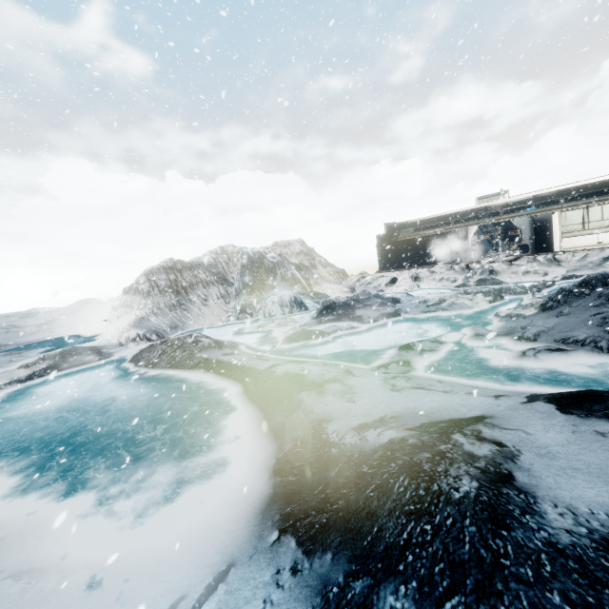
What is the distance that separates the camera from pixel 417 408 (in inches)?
211

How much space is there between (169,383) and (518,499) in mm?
10218

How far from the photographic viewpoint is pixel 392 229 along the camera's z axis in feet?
104

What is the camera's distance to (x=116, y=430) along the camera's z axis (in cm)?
778

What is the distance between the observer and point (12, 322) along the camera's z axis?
135 ft

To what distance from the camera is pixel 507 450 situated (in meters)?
3.57

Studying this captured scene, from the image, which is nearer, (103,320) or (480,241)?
(480,241)

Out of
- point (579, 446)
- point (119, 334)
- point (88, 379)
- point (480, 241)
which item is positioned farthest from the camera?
point (480, 241)

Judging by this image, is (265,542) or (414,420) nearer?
(265,542)

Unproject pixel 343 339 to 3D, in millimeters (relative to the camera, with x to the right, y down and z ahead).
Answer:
(1603, 1444, 12664)

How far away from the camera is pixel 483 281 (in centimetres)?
1872

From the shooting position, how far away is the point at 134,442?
704 cm

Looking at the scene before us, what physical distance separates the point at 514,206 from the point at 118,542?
29.6 m

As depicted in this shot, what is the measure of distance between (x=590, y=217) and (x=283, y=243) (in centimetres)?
2332

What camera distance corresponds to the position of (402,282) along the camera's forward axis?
2316 cm

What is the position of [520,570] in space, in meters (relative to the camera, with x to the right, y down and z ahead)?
(1.70, 2.10, 2.41)

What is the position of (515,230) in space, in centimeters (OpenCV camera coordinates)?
(2035, -712, 2941)

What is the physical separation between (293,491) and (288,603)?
1.37 meters

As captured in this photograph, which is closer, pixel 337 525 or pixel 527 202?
pixel 337 525

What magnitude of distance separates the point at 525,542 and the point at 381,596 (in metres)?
1.29

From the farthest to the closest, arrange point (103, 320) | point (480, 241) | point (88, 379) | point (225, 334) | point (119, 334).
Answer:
point (103, 320), point (480, 241), point (119, 334), point (225, 334), point (88, 379)

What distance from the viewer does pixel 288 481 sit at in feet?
14.3

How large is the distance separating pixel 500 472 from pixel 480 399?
2.54 m
